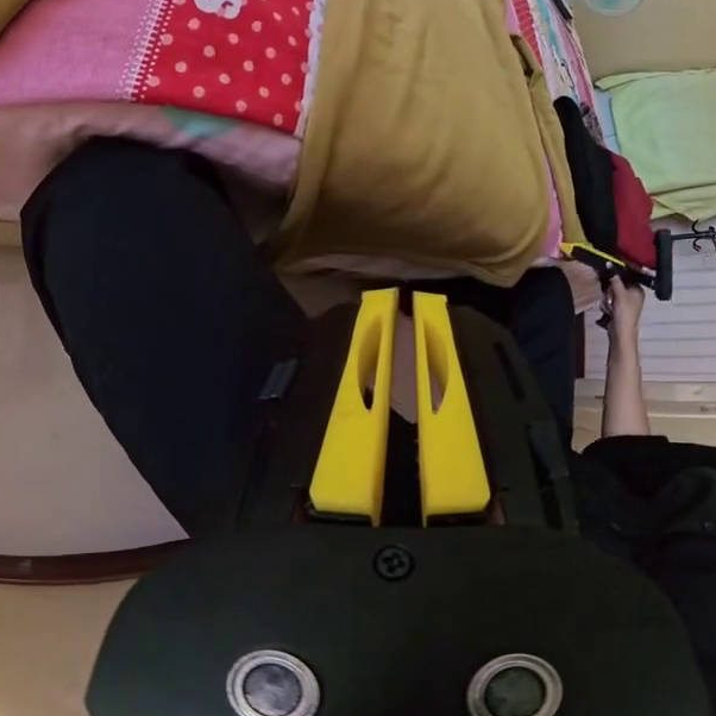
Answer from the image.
Input: From the camera's point of view, is pixel column 671, row 82 or pixel column 187, row 180 farther away?
Output: pixel column 671, row 82
Input: camera distance: pixel column 609, row 33 less than pixel column 403, row 77? Yes or no?
Output: No.
Input: Tell me if pixel column 394, row 129 is beyond 5 inches from the camera. Yes or no?
Output: Yes.
